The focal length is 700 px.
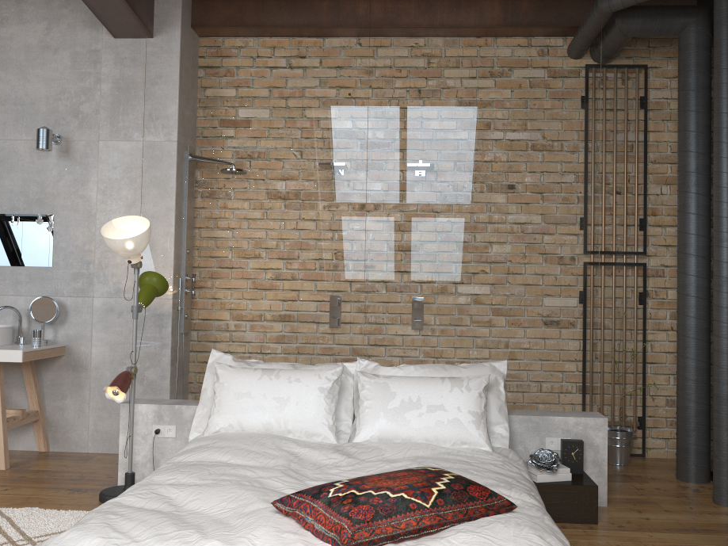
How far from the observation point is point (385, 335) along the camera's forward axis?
168 inches

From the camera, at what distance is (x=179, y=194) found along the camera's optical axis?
4388 millimetres

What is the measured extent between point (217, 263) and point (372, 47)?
1646mm

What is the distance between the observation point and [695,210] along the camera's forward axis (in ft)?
14.8

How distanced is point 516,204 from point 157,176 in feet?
7.31

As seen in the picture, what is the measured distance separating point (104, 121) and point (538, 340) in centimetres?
340

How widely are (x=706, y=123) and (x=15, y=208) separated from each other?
482cm

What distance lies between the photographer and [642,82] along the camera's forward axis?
16.9ft

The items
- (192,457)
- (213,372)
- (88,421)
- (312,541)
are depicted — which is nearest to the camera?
(312,541)

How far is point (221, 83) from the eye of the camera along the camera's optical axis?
4.39 meters

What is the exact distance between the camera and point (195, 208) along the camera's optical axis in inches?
172

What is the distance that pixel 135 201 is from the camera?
5058 mm

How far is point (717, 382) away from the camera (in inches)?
159

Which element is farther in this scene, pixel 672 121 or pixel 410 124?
pixel 672 121

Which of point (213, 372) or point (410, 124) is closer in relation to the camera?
point (213, 372)

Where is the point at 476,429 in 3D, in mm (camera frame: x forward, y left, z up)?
(3591, -575, -798)

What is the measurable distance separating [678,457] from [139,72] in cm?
456

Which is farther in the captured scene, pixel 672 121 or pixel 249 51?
pixel 672 121

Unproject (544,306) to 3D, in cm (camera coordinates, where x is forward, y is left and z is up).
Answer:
(421, -109, -20)

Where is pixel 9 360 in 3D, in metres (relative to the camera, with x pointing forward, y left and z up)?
(4.50, 2.25, -0.56)

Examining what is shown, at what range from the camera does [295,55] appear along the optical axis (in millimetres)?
4361

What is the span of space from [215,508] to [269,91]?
2.68m

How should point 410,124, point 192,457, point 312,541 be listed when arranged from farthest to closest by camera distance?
point 410,124 → point 192,457 → point 312,541
